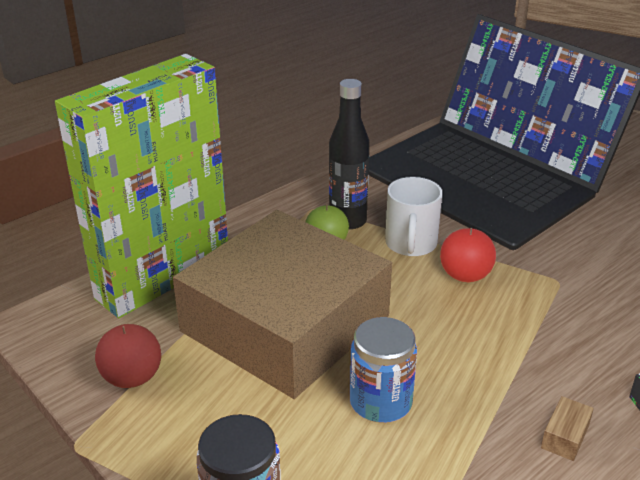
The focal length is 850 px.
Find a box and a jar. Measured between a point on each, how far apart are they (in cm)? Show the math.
Box: pixel (282, 300), depth ≈ 102.8 cm
Jar: pixel (383, 369), depth ≈ 93.7 cm
Gap in the image plane ≈ 13.5 cm
Depth gap = 102.8 - 93.7 = 9.1 cm
Total distance = √(gap in the image plane² + depth gap²) = √(13.5² + 9.1²) = 16.3 cm
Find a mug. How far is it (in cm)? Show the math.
Location: (410, 220)
Edges: (386, 215), (439, 217)
Span in pixels = √((439 - 386)² + (217 - 215)²) = 53 px
Real span ≈ 7.7 cm
Distance = focal length · real span / span in pixels = 850 · 7.7 / 53 = 123.5 cm
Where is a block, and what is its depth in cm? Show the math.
Location: (567, 428)
Edges: (556, 453), (577, 402)
Span in pixels = √((577 - 556)² + (453 - 402)²) = 55 px
Real span ≈ 6.5 cm
Distance = focal length · real span / span in pixels = 850 · 6.5 / 55 = 100.5 cm
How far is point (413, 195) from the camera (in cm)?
128.5
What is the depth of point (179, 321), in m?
1.108
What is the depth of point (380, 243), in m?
1.283
